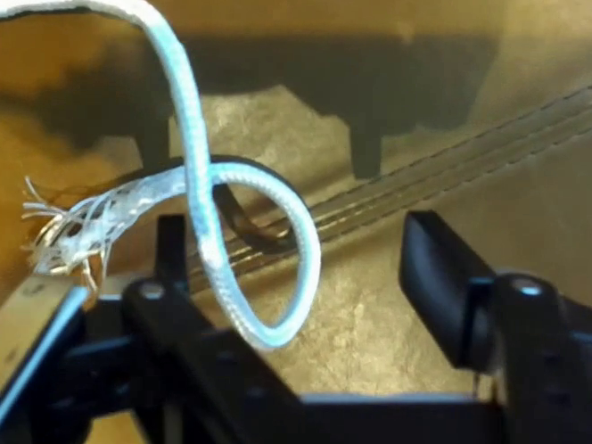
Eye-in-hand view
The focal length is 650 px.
- depth at the surface at 68,388: 11 cm
- the surface at 274,248 minus the surface at 31,76 depth: 3 cm
- the surface at 420,57 z distance from camera: 19 cm
- the surface at 445,135 camera range: 20 cm
- viewer distance to the surface at 525,41: 19 cm
- estimated 3D distance, the surface at 445,135 to the surface at 31,76: 12 cm
- range the surface at 525,41 to the surface at 68,388: 15 cm
- d(the surface at 420,57, the surface at 119,110): 9 cm
